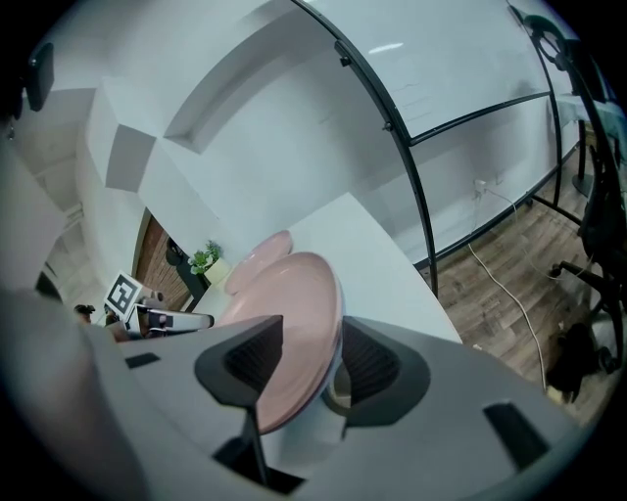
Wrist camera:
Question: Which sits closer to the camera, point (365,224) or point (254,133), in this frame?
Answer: That would be point (365,224).

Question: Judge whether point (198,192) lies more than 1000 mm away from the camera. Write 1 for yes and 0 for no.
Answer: 0

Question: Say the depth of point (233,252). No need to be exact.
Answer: It's about 679 mm away.

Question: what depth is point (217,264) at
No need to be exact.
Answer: It's 610 mm away.

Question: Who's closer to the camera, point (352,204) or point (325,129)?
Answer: Should be point (352,204).

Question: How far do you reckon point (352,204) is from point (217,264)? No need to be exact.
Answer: Around 622 mm, point to point.

